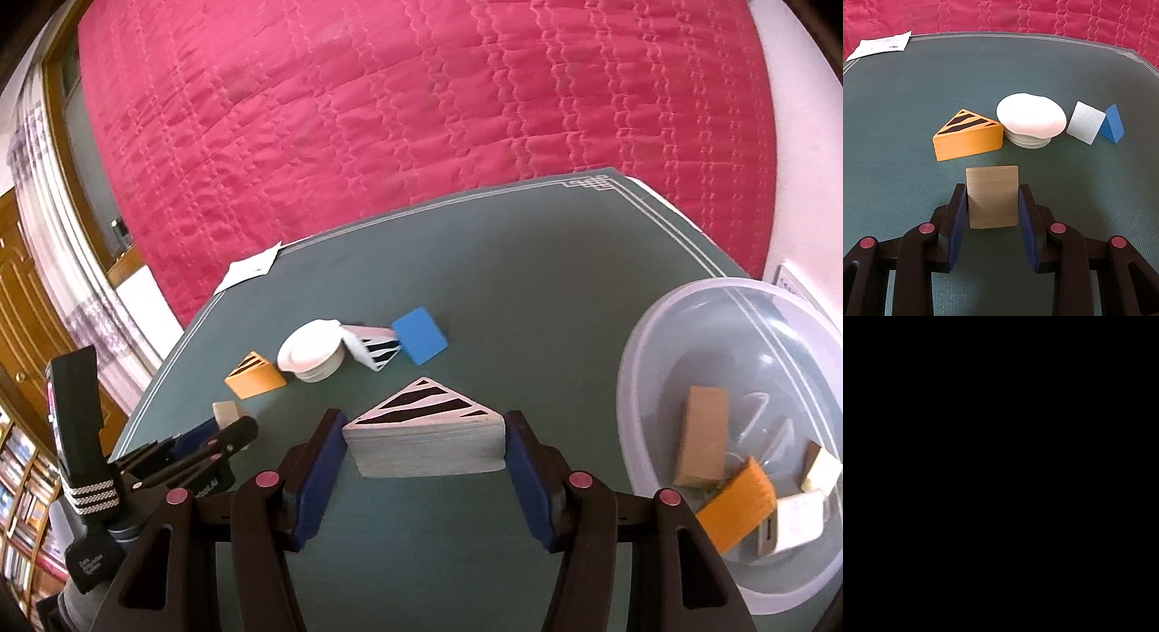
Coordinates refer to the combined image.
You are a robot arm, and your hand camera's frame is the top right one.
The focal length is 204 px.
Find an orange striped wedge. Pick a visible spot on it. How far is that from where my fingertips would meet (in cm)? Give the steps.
Where the fingertips would meet: pixel (992, 189), depth ≈ 13.1 cm
Orange striped wedge: pixel (968, 140), depth ≈ 16.4 cm
Ahead = object depth - fingertip depth = 16.4 - 13.1 = 3.3 cm
Right of the fingertips ≈ -1.9 cm
Down from the fingertips ≈ -3.2 cm
Total distance = sqrt(ahead^2 + right^2 + down^2) = sqrt(3.3^2 + (-1.9)^2 + (-3.2)^2) = 5.0 cm
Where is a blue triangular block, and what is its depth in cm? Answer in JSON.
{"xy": [1111, 124], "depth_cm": 19.2}
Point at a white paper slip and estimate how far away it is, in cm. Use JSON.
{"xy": [881, 47], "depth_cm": 37.5}
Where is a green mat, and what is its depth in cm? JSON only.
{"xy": [861, 168], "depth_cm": 15.7}
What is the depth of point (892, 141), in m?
0.18
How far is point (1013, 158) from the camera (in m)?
0.18
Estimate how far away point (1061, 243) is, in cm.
6.8
